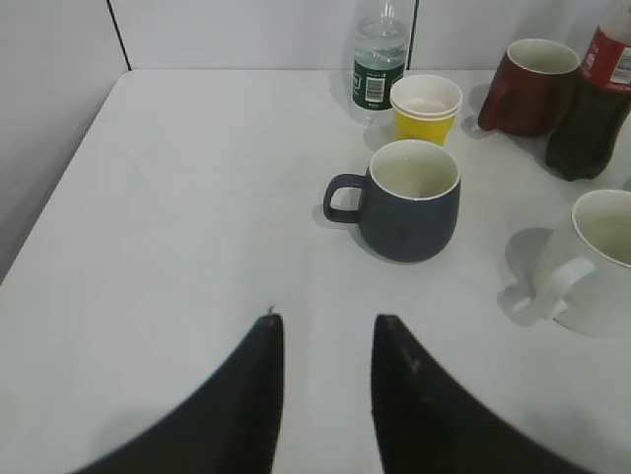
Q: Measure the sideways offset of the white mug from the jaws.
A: That's 18.6 cm right.
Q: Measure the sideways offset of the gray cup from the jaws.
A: That's 7.0 cm right.
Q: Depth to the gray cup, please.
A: 39.1 cm or so.
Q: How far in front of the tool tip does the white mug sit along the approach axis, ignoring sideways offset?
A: 20.9 cm forward.
